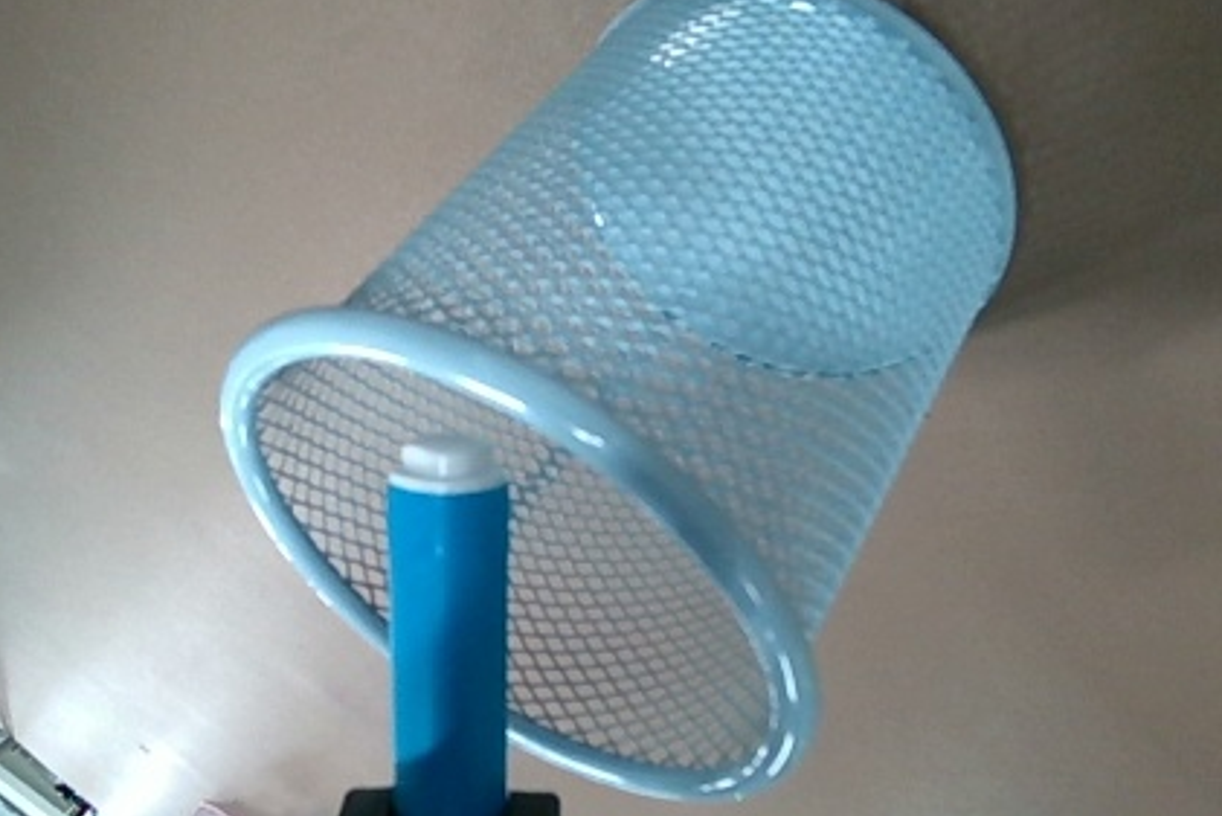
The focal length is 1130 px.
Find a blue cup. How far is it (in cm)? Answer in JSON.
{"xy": [759, 303], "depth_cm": 13.3}
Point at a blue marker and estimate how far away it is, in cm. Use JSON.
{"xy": [448, 680], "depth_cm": 13.5}
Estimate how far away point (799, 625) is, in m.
0.121
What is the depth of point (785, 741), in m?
0.132
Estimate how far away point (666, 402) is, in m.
0.121
